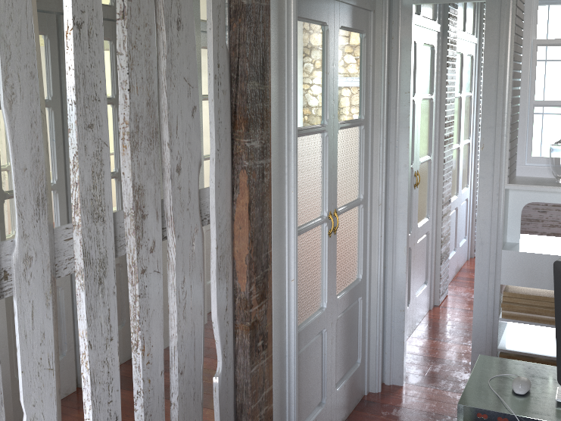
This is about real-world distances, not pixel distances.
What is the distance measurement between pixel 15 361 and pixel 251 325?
1718 millimetres

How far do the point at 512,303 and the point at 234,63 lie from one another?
2.14 meters

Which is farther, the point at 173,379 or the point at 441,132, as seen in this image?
the point at 441,132

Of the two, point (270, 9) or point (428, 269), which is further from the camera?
point (428, 269)

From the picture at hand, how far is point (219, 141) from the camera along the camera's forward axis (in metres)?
2.13

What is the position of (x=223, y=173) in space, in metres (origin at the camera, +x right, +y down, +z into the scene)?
(-0.18, -0.12, 2.17)

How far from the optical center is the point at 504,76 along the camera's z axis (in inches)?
131

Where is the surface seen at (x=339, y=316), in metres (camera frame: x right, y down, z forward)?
(0.29, 0.52, 3.34)

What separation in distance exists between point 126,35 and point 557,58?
2660 millimetres

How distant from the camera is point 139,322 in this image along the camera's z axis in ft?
6.02

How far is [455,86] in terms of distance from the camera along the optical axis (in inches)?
217

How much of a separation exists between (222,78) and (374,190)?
5.41 ft

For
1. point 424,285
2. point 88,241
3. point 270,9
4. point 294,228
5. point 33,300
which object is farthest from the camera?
point 424,285

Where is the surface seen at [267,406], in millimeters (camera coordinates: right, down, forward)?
(-47, 726, 2512)

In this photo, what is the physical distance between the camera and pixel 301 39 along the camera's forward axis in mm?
2676

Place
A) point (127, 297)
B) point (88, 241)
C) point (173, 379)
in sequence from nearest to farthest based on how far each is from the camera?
point (88, 241) → point (173, 379) → point (127, 297)

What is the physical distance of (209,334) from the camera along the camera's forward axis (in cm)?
470

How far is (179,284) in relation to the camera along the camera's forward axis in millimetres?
1996

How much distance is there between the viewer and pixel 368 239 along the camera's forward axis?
3599 millimetres

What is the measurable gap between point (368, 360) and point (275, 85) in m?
1.95

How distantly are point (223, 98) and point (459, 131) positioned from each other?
4.05 meters

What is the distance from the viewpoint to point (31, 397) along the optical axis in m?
1.51

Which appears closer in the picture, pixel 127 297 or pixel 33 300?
pixel 33 300
